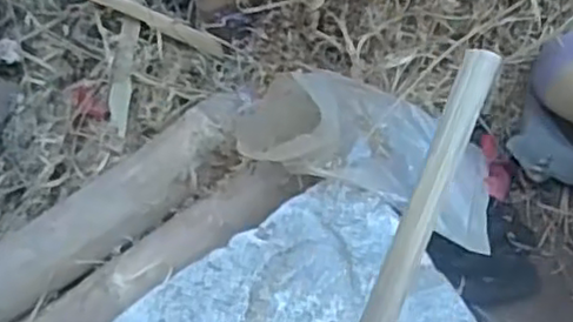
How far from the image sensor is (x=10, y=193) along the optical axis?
636 millimetres

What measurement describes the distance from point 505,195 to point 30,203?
362 millimetres

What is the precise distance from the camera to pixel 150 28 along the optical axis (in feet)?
1.98

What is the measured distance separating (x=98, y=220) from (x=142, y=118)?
0.298 ft

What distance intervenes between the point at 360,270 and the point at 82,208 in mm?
200

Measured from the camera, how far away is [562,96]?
0.51m

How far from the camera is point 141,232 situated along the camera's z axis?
1.832 ft

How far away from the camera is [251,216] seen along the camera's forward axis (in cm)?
54.5

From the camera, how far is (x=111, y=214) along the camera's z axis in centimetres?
54.9

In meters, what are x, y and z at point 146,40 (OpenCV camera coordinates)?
(-0.104, -0.091, 0.599)

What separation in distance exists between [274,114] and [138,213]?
0.403 feet

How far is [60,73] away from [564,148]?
39.9 cm

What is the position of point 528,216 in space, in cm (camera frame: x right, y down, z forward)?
(18.6, 4.3, 57.3)

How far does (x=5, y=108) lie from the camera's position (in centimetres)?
64.5

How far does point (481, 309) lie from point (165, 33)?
0.32 metres

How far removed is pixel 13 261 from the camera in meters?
0.54

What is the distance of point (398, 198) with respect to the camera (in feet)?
1.62

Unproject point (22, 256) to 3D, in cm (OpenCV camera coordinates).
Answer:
(-17.4, 6.4, 54.3)
